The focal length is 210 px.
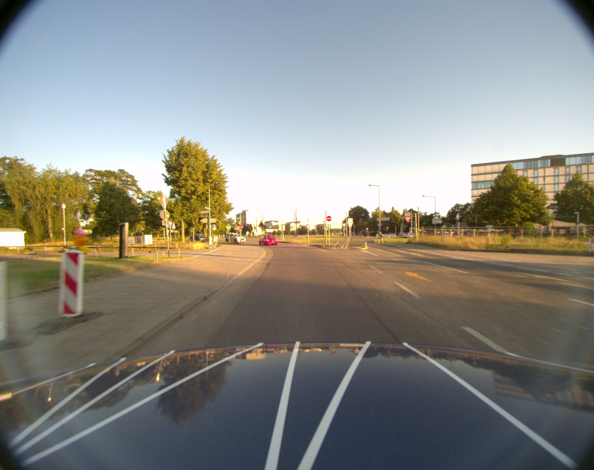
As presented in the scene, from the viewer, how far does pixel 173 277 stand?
777 centimetres

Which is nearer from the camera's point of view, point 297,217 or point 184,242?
point 184,242

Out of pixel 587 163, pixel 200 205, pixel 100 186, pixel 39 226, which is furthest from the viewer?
pixel 587 163

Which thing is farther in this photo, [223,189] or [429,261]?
[223,189]

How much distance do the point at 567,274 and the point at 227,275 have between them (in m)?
13.4

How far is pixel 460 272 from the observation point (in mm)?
8156

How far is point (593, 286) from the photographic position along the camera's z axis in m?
6.01

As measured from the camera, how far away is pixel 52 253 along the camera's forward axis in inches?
780

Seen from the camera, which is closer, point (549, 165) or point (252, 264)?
point (252, 264)

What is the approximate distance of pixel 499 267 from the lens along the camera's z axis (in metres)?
9.69

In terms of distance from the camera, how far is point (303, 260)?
41.7ft

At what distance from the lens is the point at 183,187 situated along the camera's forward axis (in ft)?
75.1

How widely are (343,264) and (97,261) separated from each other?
14.1 meters

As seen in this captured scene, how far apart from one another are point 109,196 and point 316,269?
126 feet

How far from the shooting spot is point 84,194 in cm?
3023

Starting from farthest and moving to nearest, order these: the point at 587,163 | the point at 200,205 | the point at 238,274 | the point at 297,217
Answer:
the point at 587,163 > the point at 297,217 > the point at 200,205 > the point at 238,274

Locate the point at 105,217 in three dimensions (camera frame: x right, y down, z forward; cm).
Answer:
(-2834, -294, 3063)

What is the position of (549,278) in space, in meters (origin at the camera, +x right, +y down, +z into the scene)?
(8.73, 1.41, 7.25)

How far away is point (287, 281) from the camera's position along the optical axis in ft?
23.4

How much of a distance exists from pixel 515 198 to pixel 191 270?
2104 inches

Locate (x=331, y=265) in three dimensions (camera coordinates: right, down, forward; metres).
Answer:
(1.62, 1.39, 10.21)

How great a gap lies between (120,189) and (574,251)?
52.0 m

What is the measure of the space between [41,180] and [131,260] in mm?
29345
